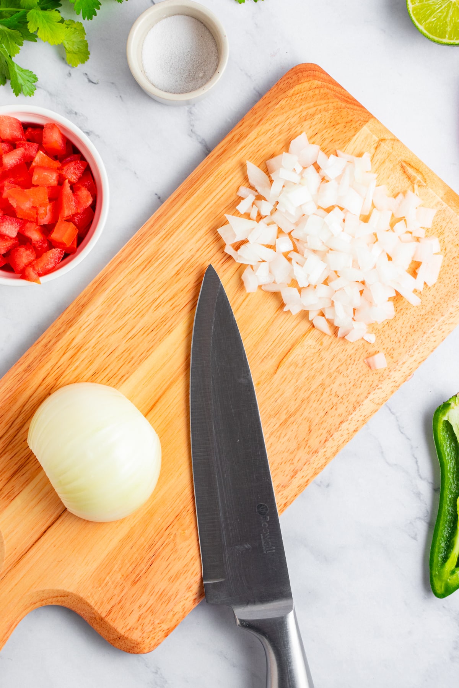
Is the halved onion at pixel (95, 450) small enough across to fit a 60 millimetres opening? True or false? False
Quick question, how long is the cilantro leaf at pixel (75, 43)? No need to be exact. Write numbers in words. Twenty-eight millimetres
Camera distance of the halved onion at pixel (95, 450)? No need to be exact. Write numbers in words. Three hundred seventy-five millimetres
